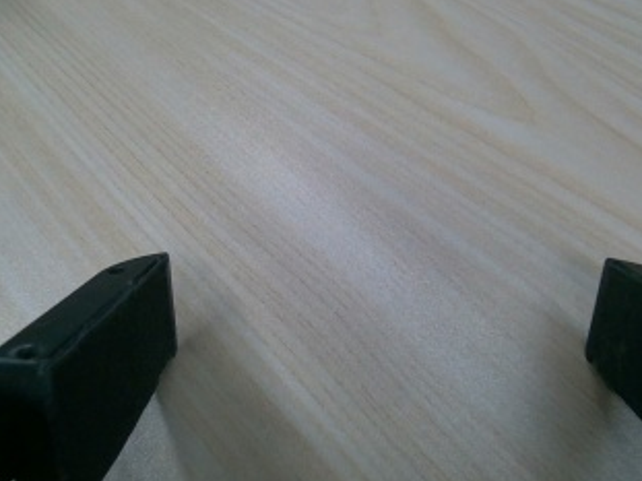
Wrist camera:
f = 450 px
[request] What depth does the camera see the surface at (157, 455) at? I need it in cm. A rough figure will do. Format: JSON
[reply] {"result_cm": 9}
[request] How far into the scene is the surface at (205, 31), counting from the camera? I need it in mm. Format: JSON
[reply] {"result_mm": 149}
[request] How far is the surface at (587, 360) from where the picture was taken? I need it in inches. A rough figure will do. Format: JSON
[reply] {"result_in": 4}
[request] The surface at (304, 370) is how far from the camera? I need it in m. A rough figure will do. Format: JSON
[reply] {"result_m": 0.10}
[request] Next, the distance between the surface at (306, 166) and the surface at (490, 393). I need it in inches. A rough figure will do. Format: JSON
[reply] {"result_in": 3}
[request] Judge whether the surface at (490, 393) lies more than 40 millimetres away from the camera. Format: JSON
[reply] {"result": true}
